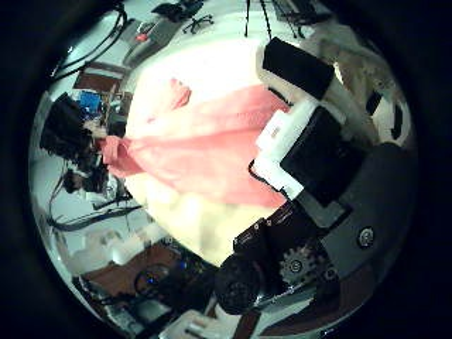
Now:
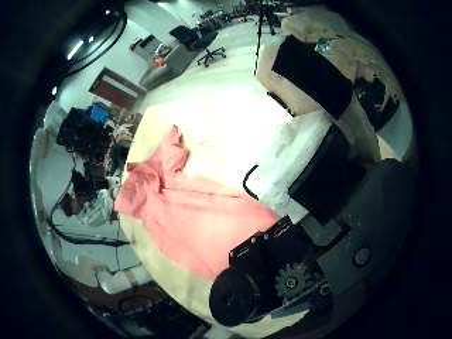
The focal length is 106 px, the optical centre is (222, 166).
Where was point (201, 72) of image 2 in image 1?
[188, 39]
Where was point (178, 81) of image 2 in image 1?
[165, 50]
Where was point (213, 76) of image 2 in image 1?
[202, 42]
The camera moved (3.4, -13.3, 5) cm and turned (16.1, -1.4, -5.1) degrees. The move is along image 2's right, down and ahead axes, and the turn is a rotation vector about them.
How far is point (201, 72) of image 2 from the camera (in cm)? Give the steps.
In image 1: (188, 39)
Lens distortion: too large to triangulate
Estimated depth: about 164.1 cm
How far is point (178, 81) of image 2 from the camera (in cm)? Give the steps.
In image 1: (165, 50)
Lens distortion: too large to triangulate
Estimated depth: about 196.6 cm
